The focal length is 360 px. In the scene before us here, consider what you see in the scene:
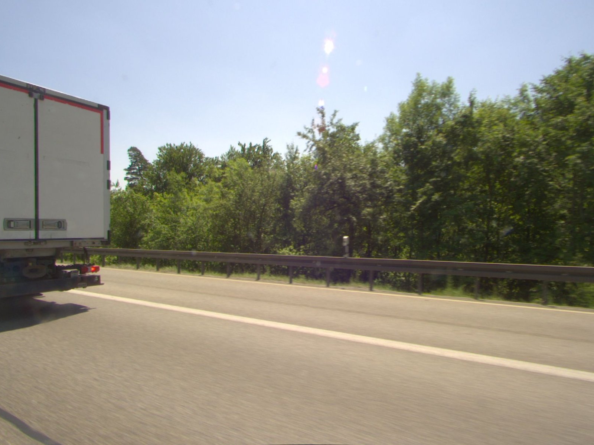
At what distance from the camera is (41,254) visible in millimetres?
6523

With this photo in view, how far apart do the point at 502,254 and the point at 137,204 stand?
25.4 m

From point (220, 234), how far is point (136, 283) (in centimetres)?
1513

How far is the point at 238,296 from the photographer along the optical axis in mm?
8521

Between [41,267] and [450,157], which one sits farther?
[450,157]

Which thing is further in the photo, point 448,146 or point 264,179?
point 264,179

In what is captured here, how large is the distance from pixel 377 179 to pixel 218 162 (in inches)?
1867

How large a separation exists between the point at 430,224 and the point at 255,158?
3712 centimetres

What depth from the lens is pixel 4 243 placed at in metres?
5.81

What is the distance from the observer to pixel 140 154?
2859 inches

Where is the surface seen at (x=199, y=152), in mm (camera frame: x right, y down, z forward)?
(-16182, -11097, 61244)

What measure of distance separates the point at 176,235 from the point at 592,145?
2342cm

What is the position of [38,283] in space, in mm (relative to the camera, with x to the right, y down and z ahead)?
(-4364, 991, 6244)

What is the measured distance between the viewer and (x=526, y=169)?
13.4 meters

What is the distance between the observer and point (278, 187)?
2166 cm

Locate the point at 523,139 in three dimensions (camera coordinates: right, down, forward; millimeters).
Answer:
(8513, -2988, 13546)

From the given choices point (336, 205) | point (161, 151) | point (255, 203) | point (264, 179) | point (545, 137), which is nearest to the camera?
point (545, 137)

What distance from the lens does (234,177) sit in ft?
81.1

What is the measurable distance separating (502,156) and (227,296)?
1351 cm

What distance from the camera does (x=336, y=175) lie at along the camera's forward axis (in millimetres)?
15215

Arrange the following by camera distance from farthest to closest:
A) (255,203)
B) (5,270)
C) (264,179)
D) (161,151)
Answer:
(161,151) > (255,203) > (264,179) > (5,270)

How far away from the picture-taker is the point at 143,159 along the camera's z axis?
72447mm
